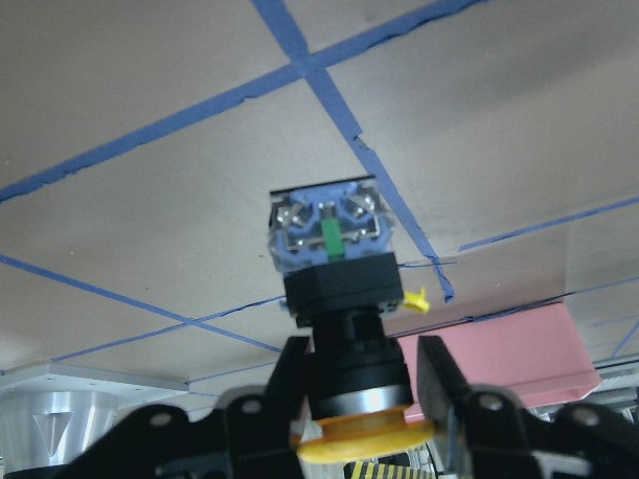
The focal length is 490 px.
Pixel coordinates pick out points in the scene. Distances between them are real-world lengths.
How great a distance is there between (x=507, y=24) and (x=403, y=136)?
0.07 meters

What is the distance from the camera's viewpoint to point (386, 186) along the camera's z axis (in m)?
0.29

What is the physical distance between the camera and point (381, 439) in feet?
0.42

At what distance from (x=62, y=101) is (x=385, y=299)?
155 millimetres

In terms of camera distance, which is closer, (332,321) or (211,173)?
(332,321)

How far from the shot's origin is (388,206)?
31.3cm

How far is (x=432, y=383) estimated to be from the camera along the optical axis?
12.6cm

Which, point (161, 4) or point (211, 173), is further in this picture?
point (211, 173)

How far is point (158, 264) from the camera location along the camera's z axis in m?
0.35

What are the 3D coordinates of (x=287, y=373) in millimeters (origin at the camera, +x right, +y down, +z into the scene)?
(-8, 34, 125)

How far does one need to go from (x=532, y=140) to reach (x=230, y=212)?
0.18 metres

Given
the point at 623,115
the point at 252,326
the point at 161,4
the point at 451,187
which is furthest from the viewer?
the point at 252,326

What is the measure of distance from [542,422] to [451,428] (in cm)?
2.0

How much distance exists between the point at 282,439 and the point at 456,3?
6.35 inches

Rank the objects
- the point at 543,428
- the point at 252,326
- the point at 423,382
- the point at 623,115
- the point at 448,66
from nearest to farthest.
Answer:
the point at 543,428, the point at 423,382, the point at 448,66, the point at 623,115, the point at 252,326

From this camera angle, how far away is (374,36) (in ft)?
0.61

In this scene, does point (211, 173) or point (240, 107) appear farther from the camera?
point (211, 173)

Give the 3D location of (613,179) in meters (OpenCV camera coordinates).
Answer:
(0.191, -0.039, 0.314)

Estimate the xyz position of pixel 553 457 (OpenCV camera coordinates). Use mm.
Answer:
(48, 44, 99)

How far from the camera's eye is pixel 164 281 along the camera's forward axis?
38.0cm

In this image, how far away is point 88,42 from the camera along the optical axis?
175 millimetres

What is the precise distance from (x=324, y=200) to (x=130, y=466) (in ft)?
0.29

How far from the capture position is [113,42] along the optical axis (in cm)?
17.6
